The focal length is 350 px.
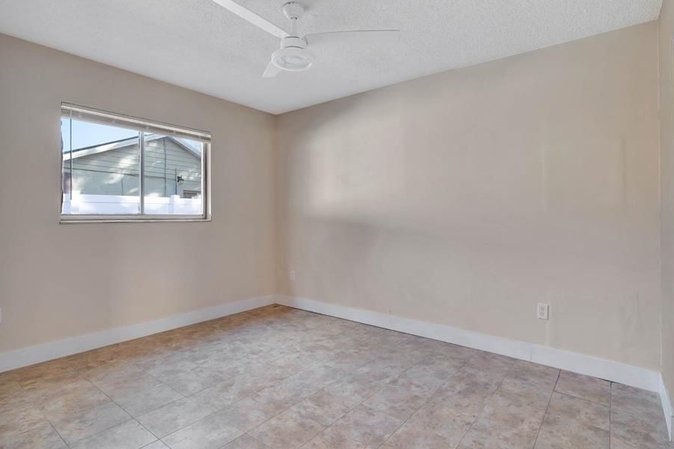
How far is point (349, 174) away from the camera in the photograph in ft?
13.4

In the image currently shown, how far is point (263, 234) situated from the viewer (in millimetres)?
4744

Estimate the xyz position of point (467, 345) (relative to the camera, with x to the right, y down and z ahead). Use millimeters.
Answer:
(1180, 1093, 3174)

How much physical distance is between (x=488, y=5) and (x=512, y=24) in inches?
13.7

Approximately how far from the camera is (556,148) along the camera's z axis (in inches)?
106

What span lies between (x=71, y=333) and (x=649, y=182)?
4.65 metres

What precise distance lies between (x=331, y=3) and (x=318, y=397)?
2.55m

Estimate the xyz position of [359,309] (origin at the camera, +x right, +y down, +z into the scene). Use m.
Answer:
(0.26, 0.95, 3.99)

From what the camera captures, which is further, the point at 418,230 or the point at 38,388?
the point at 418,230

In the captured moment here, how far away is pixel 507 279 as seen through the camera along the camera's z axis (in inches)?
117

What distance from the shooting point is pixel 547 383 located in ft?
8.08

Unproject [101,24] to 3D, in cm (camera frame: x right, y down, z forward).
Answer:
(-169, -144, 254)

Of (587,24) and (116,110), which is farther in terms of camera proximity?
(116,110)

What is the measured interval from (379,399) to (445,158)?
217cm

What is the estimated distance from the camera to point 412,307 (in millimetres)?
3556

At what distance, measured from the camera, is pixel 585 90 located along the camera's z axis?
258 centimetres

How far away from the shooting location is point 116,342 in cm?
336

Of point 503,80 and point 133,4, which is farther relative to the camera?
point 503,80

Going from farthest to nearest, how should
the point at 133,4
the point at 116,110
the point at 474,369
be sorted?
1. the point at 116,110
2. the point at 474,369
3. the point at 133,4

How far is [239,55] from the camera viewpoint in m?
3.00

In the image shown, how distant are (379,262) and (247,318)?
1689mm

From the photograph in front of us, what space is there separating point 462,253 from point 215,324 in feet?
8.97

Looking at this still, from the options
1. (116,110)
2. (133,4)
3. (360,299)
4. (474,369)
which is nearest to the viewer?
(133,4)
